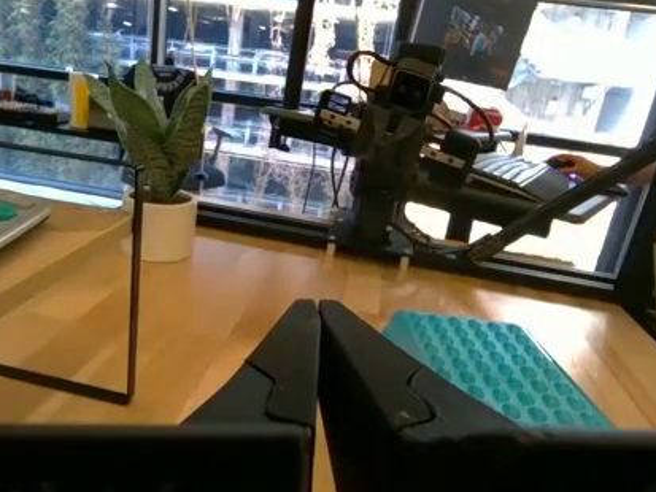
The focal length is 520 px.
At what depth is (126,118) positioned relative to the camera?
560 mm

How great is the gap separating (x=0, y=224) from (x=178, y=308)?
29.9cm

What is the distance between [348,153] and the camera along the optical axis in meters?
0.634

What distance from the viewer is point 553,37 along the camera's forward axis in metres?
2.900

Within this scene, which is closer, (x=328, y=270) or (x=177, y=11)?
(x=328, y=270)

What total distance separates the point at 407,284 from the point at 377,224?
0.111 metres

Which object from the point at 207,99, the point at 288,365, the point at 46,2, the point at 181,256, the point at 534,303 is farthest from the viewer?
the point at 46,2

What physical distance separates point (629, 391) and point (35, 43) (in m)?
3.316

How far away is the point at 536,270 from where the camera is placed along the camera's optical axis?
31.24 inches

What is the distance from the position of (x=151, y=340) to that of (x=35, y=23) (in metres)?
3.108

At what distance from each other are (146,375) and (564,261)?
69.5cm

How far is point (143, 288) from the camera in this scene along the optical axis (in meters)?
0.554

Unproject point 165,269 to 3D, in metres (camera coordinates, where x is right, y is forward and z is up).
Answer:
(-0.199, 0.613, -0.028)

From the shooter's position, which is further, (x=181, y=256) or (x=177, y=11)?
(x=177, y=11)

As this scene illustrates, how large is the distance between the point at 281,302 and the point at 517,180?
0.665m

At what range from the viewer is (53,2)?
2.748 m

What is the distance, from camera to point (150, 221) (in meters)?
0.613

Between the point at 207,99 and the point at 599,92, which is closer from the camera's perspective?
the point at 207,99

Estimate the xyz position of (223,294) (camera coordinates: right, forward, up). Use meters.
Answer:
(-0.119, 0.573, -0.055)

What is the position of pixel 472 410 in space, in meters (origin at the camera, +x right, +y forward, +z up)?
(0.017, 0.065, -0.020)

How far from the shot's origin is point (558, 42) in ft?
9.548

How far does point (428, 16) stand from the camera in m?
1.041

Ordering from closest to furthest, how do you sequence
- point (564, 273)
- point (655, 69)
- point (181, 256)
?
point (181, 256) < point (564, 273) < point (655, 69)
